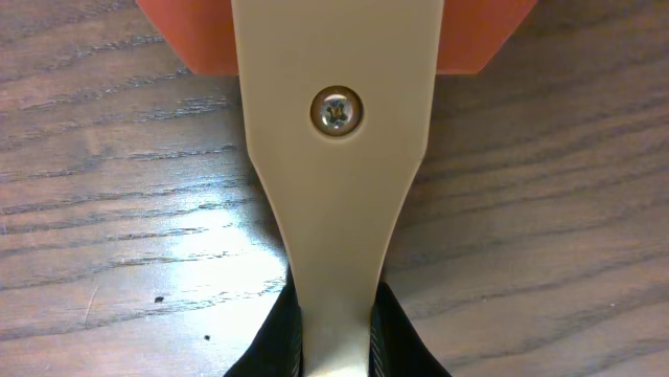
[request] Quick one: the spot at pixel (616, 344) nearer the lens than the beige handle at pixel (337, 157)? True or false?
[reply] False
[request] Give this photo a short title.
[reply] Beige Tapered Piece Over Wood
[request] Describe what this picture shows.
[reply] A beige tapered piece with a recessed screw hangs over a brown wooden surface, with orange parts behind its top and black parts at the bottom edge.
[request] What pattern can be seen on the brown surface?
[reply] It has dark, streaky wood grain running across it.
